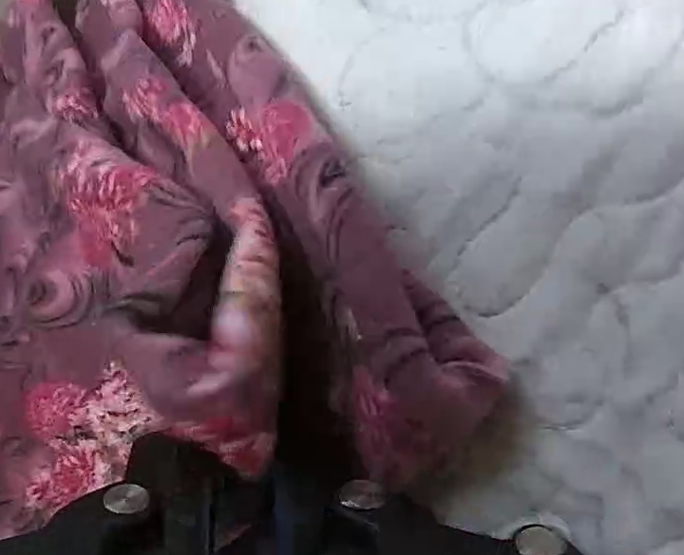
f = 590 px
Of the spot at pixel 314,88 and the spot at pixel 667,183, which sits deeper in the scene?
spot at pixel 314,88
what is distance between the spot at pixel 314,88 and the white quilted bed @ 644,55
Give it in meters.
0.087
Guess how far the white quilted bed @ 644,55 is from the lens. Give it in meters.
0.084
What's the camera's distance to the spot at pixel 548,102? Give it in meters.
0.098
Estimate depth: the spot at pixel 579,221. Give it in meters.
0.091
